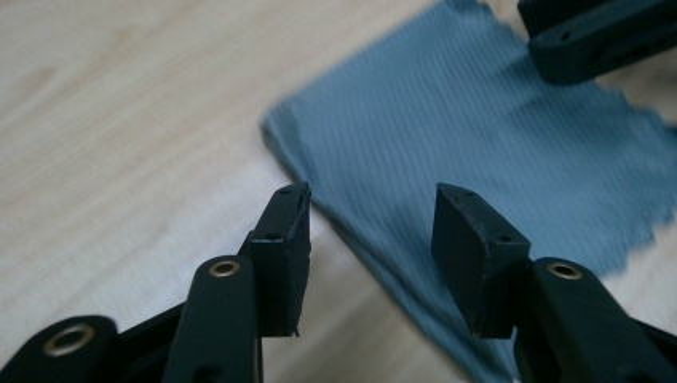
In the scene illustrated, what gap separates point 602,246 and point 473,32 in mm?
103

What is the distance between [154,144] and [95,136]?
24 millimetres

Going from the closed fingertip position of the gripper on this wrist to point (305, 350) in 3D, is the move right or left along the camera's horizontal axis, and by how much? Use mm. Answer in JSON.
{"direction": "left", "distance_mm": 19}

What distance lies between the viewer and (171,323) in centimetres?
6.5

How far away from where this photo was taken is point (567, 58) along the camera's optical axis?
0.12 meters

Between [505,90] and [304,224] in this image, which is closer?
[304,224]

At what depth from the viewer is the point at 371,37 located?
157 mm

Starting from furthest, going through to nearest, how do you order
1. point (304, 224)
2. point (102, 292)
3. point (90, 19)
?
1. point (90, 19)
2. point (102, 292)
3. point (304, 224)

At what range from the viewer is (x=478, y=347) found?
0.10m

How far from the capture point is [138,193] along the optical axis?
4.89 inches

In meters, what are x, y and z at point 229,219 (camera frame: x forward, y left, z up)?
(0.121, 0.038, -0.010)

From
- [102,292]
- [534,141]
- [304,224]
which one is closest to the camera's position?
[304,224]

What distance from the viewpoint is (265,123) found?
13.6 centimetres

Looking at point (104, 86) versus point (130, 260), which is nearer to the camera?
point (130, 260)

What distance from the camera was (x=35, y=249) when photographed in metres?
0.12

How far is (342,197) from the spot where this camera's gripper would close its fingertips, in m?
0.01

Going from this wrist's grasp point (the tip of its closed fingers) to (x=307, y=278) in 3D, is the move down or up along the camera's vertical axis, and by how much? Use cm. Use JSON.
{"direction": "down", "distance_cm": 2.0}

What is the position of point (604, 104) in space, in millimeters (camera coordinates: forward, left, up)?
(138, -107, 35)

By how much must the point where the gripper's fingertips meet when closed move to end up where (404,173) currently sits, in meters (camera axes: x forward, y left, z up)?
(0.014, -0.015, 0.014)

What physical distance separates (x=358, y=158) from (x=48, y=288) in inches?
4.35

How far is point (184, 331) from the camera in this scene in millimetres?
53

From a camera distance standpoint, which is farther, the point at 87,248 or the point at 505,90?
the point at 505,90

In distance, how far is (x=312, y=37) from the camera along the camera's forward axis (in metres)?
0.16

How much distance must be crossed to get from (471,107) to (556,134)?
3.4 centimetres

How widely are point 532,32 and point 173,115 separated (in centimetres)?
14.6

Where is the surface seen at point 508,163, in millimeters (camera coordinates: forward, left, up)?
(130, -64, 11)

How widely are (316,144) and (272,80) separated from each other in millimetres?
39
